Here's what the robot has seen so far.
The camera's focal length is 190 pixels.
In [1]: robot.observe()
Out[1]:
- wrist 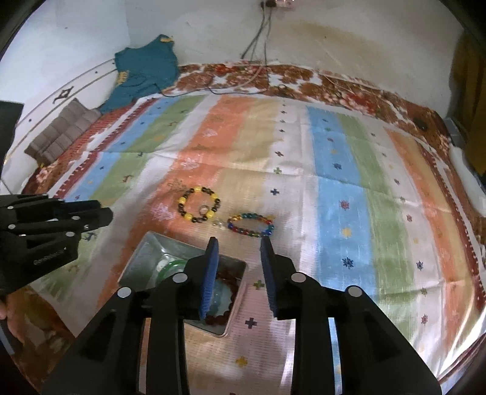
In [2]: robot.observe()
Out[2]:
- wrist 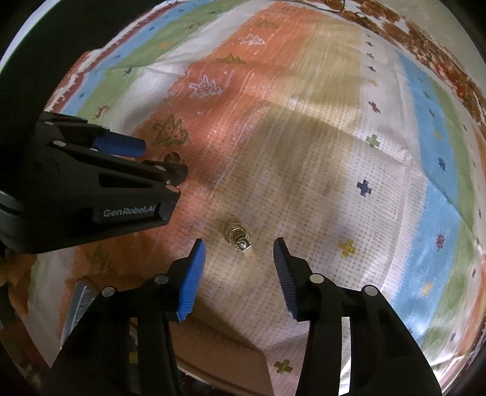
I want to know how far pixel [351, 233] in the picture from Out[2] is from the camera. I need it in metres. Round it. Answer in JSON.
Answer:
{"result_m": 0.14}
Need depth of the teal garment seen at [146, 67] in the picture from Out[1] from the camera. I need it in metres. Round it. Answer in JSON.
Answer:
{"result_m": 0.74}
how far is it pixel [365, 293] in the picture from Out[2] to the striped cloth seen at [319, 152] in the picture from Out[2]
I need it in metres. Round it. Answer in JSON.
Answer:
{"result_m": 0.13}
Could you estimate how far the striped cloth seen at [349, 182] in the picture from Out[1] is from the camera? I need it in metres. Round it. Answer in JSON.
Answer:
{"result_m": 0.36}
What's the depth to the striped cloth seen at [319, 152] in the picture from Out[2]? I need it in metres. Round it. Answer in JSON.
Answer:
{"result_m": 0.16}
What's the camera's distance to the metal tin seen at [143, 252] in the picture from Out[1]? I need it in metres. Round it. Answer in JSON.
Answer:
{"result_m": 0.22}
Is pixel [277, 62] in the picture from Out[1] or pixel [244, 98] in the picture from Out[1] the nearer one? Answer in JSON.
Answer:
{"result": "pixel [244, 98] in the picture from Out[1]"}
